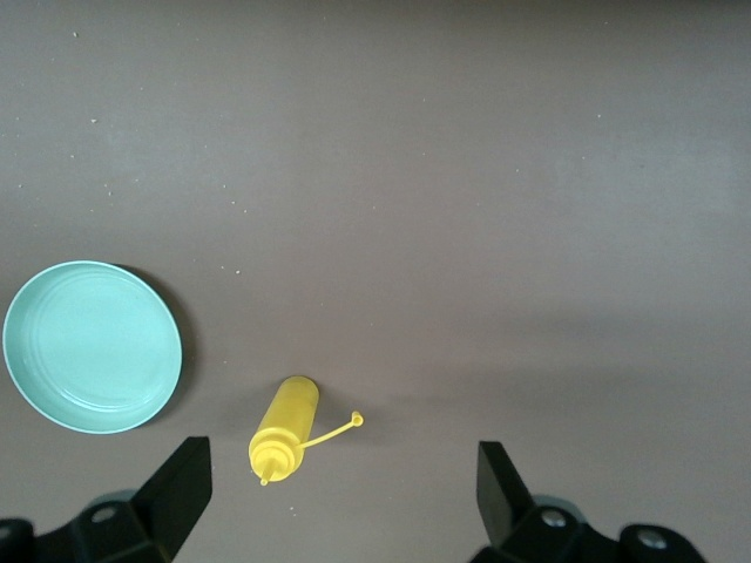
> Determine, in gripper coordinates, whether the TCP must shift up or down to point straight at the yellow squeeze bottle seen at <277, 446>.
Move the gripper down.
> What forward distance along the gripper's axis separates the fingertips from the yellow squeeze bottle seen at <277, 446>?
I'd say 20.5 centimetres.
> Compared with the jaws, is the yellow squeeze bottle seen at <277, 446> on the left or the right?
Pretty sure it's left.
